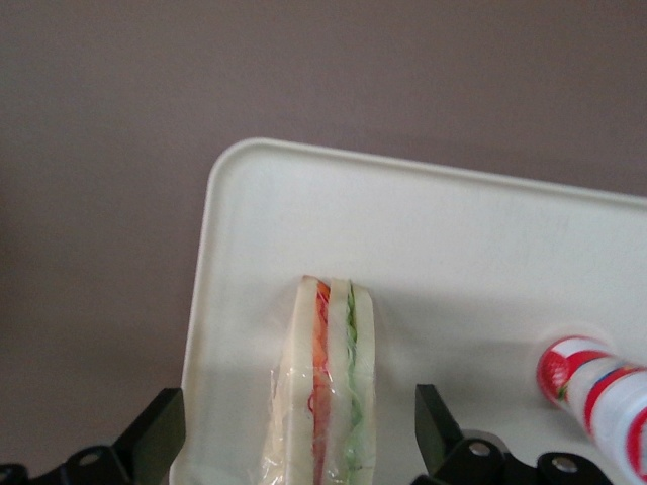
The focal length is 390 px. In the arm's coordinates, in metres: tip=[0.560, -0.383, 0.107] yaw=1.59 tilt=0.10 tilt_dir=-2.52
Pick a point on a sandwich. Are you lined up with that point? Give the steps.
Sandwich: pixel (326, 395)
Spot straight below the gripper: (307, 341)
Gap right in the picture ≈ 0.011 m
Gap up in the picture ≈ -0.023 m
Picture right, in the arm's axes = (cos(yaw), sin(yaw)) = (cos(1.59), sin(1.59)) = (-0.019, 1.000)
Picture up, in the arm's axes = (-sin(yaw), cos(yaw)) = (-1.000, -0.019)
Move = gap right × picture right + gap up × picture up = 0.011 × (-0.019, 1.000) + (-0.023) × (-1.000, -0.019) = (0.023, 0.011) m
New position = tip + move = (0.560, -0.383) + (0.023, 0.011) = (0.583, -0.372) m
Distance to move = √(0.023² + 0.011²) = 0.025 m
Lined up (within 0.02 m)? 0.025 ≥ 0.02, so no
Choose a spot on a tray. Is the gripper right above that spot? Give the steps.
Tray: pixel (455, 254)
Spot straight below the gripper: (307, 341)
Gap right in the picture ≈ 0.092 m
Gap up in the picture ≈ 0.039 m
Picture right, in the arm's axes = (cos(yaw), sin(yaw)) = (cos(1.59), sin(1.59)) = (-0.019, 1.000)
Picture up, in the arm's axes = (-sin(yaw), cos(yaw)) = (-1.000, -0.019)
Move = gap right × picture right + gap up × picture up = 0.092 × (-0.019, 1.000) + 0.039 × (-1.000, -0.019) = (-0.041, 0.091) m
New position = tip + move = (0.560, -0.383) + (-0.041, 0.091) = (0.519, -0.292) m
Distance to move = √((-0.041)² + 0.091²) = 0.100 m
Lined up (within 0.02 m)? 0.100 ≥ 0.02, so no
